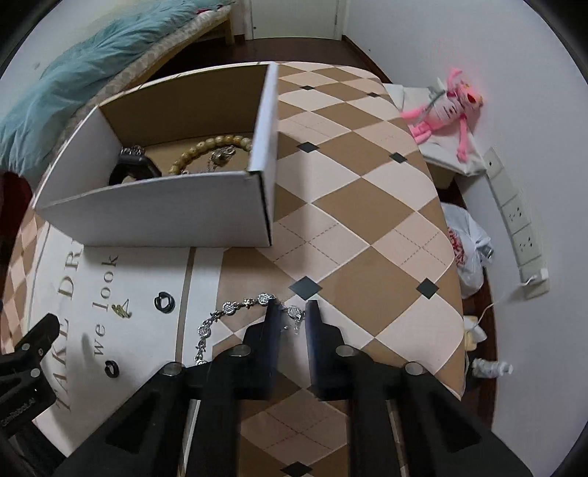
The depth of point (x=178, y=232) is 123mm.
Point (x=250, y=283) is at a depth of 135mm.
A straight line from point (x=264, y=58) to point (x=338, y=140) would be 1648mm long.
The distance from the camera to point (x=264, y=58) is 1191mm.
